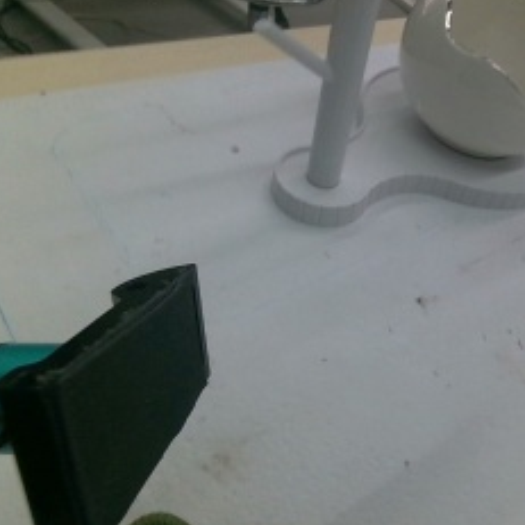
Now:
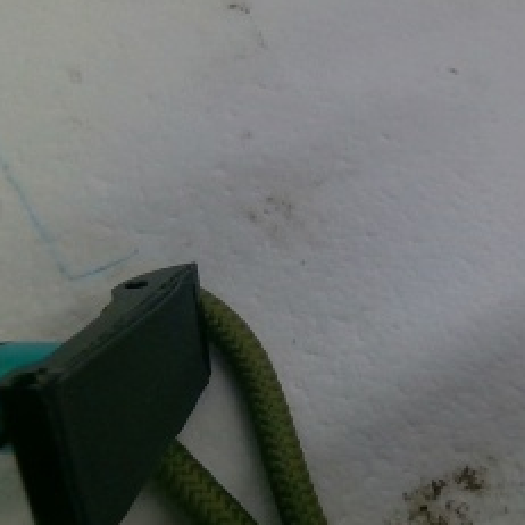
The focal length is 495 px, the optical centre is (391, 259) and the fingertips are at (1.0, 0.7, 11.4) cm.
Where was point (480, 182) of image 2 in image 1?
[343, 427]
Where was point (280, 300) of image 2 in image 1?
[221, 519]
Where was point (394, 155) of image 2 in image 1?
[289, 417]
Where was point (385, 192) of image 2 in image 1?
[284, 441]
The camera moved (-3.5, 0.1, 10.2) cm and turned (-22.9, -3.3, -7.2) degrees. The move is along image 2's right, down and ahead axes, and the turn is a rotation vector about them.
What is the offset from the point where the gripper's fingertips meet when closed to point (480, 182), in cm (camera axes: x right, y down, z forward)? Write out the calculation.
In image 1: (343, 427)
Lens distortion: small
With the camera's turn undone = (343, 427) rotated by (22.9, 3.3, 7.2) degrees = (366, 218)
Disparity in x = 366 − 480 = -114 px
Pixels from centre = 366 − 391 = -25 px
Depth = (focal length × move right − pixels from centre × move ahead) / disparity = (495 × (-3.5) − (-25) × 10.2) / (-114) = (-1732.5 − (-255)) / (-114) = -1477.5 / (-114) = 13.0 cm
Right of the camera = (x − centre x) × depth / focal length = (480 − 391) × 13.0 / 495 = 2.3 cm
Down from the camera = (y − centre y) × depth / focal length = (182 − 259) × 13.0 / 495 = -2.0 cm
From the fingertips = (right, down, depth) − fingertips = (2.3, -2.0, 13.0) − (1.0, 0.7, 11.4) = (1.3, -2.7, 1.6) cm
Would closing now pinch that exact spot? no
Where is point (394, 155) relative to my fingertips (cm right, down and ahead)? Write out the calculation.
In image 1: (289, 417)
Lens distortion: small
With the camera's turn undone = (289, 417) rotated by (22.9, 3.3, 7.2) degrees = (316, 202)
Disparity in x = 316 − 394 = -78 px
Pixels from centre = 316 − 391 = -75 px
Depth = (focal length × move right − pixels from centre × move ahead) / disparity = (495 × (-3.5) − (-75) × 10.2) / (-78) = (-1732.5 − (-765)) / (-78) = -967.5 / (-78) = 12.4 cm
Right of the camera = (x − centre x) × depth / focal length = (394 − 391) × 12.4 / 495 = 0.1 cm
Down from the camera = (y − centre y) × depth / focal length = (155 − 259) × 12.4 / 495 = -2.6 cm
From the fingertips = (right, down, depth) − fingertips = (0.1, -2.6, 12.4) − (1.0, 0.7, 11.4) = (-0.9, -3.3, 1.0) cm
Would closing now pinch that exact spot? no
